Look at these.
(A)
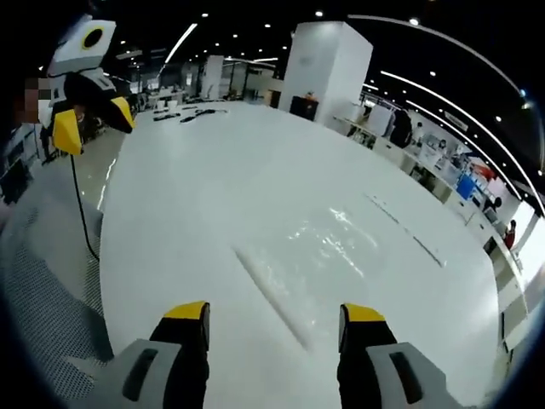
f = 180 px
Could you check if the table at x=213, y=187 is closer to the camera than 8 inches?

nope

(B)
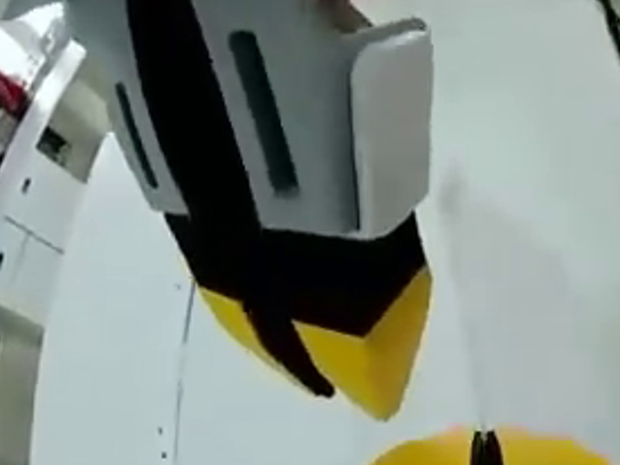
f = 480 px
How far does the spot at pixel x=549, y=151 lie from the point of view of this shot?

15.5 inches

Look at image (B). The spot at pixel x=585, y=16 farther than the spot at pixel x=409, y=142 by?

14.1 inches

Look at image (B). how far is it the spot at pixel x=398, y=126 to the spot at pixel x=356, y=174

0.4 inches

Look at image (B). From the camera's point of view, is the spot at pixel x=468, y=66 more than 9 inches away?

yep

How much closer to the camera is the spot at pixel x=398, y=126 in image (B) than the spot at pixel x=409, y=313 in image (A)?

4.8 inches

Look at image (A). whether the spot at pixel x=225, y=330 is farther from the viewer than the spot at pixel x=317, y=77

nope

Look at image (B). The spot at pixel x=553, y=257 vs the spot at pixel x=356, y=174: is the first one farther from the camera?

yep

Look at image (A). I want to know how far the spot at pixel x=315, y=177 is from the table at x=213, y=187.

10.0 inches

